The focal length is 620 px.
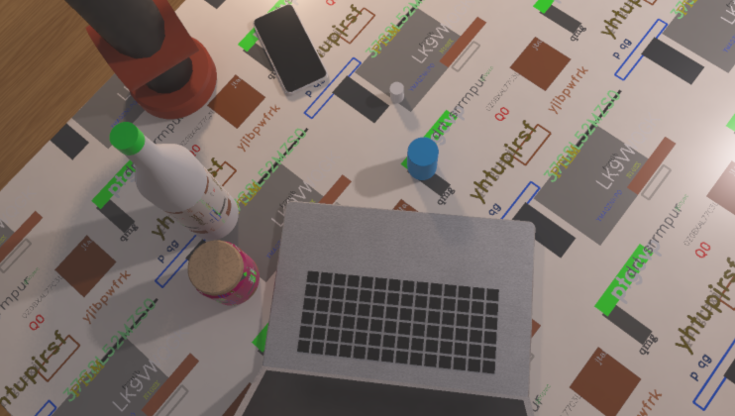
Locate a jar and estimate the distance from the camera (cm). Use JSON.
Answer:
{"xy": [223, 272], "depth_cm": 78.6}

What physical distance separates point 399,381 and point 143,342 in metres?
0.362

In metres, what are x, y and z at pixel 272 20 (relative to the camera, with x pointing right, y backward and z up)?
(-0.151, -0.987, 0.299)

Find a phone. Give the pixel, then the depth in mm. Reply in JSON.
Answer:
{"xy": [290, 50], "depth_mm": 970}

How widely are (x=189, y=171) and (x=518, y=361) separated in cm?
48.1

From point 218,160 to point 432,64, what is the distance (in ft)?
1.175

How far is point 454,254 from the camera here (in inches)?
33.87

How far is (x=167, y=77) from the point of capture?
35.19 inches

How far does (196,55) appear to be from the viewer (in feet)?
3.106

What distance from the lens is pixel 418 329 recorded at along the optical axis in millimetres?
834

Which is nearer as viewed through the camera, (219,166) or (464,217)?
(464,217)

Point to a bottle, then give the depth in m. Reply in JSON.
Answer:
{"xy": [177, 183], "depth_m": 0.708}

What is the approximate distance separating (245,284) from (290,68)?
35.2 centimetres

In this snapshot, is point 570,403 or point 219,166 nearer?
point 570,403

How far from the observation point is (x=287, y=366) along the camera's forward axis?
2.728ft

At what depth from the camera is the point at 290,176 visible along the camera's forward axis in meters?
0.920

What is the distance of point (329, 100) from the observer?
95.0 cm

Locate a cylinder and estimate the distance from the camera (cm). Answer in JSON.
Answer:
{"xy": [422, 158], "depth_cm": 85.1}

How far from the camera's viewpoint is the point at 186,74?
923mm

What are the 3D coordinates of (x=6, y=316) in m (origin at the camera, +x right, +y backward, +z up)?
(-0.521, -0.887, -0.157)
